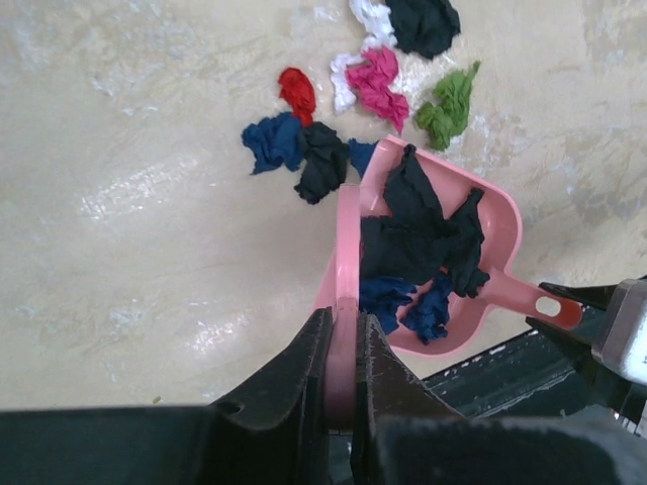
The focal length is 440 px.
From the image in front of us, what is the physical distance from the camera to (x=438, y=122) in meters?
0.36

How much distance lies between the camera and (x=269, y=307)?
0.40 metres

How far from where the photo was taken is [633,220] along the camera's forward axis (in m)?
0.41

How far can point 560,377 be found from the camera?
0.43 metres

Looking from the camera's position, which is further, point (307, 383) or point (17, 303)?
point (17, 303)

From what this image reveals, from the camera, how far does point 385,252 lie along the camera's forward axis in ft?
1.02

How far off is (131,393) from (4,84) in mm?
267

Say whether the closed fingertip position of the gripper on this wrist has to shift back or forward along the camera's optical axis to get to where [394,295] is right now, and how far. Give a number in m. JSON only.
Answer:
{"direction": "forward", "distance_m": 0.164}

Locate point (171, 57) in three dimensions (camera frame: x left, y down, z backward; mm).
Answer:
(117, -145, -353)

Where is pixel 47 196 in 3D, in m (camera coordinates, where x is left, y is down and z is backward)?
(0.217, -0.036, -0.366)

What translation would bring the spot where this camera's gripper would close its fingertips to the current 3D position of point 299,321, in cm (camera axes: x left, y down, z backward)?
(2.9, 4.7, -25.6)

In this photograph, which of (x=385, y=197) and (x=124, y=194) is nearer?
(x=385, y=197)

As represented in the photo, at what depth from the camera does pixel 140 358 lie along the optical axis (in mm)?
398

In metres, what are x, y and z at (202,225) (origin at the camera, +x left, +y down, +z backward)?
(0.101, -0.014, -0.380)

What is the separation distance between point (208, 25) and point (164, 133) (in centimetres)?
9.2

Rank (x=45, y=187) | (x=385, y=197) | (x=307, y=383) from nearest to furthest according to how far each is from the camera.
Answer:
(x=307, y=383)
(x=385, y=197)
(x=45, y=187)

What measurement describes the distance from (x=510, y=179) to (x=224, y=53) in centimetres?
27.2

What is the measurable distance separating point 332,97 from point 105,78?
6.89 inches

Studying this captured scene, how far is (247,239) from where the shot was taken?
1.263 feet

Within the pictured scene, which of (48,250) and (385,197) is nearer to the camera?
(385,197)

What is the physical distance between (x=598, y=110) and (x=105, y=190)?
445mm

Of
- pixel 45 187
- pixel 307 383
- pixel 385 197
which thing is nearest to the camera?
pixel 307 383

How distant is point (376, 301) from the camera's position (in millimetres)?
317

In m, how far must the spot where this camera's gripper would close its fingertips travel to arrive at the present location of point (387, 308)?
0.17

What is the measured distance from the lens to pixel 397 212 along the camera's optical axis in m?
0.31

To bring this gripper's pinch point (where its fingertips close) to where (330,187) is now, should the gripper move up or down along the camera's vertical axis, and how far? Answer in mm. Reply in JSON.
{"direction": "up", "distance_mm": 72}

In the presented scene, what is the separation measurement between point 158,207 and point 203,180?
0.143ft
